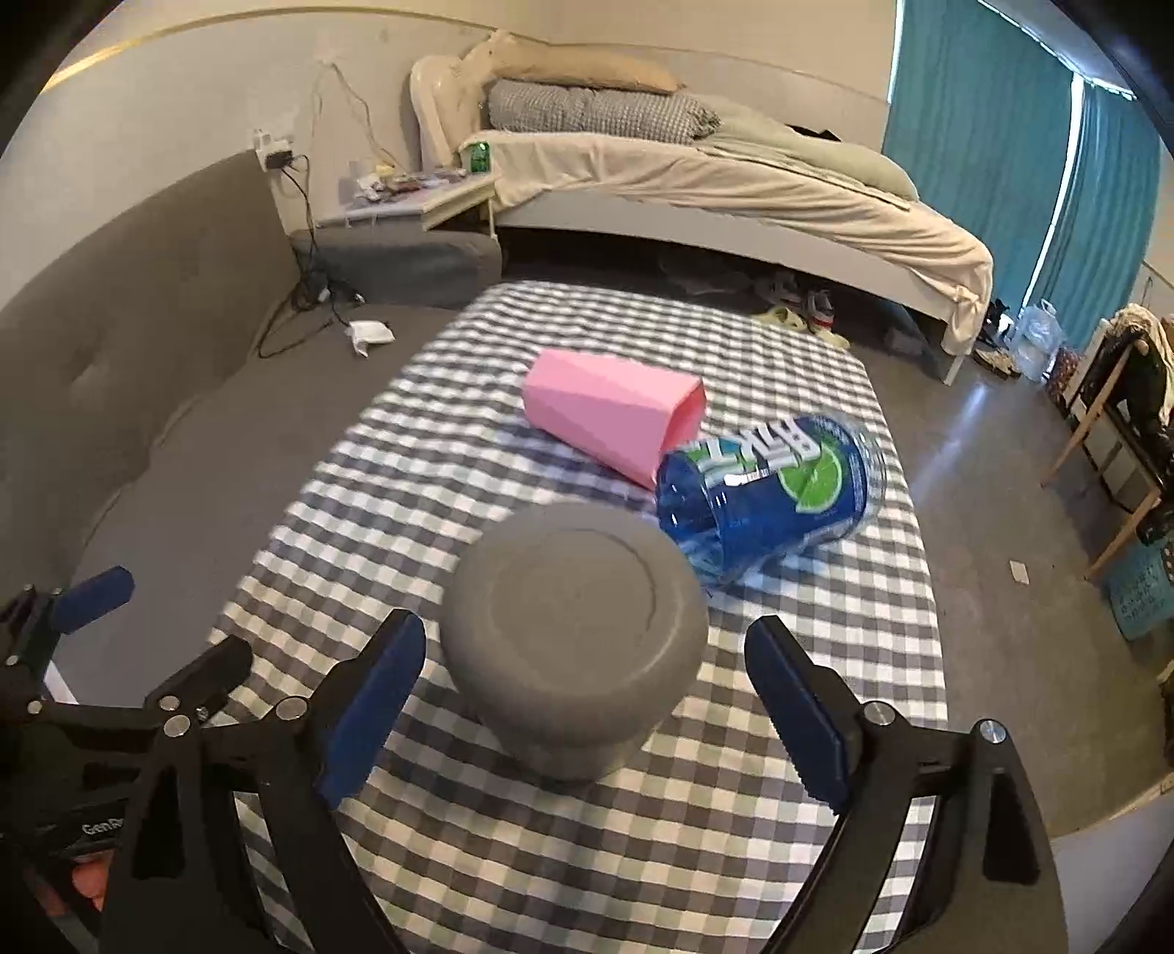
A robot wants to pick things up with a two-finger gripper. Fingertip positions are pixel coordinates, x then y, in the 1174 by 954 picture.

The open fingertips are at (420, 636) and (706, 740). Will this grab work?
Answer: Yes

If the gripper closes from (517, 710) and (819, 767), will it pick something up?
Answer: No

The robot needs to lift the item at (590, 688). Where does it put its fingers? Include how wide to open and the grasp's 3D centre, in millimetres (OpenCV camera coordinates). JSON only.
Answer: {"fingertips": [[422, 637], [723, 647]], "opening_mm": 90, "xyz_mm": [-4, 45, 124]}

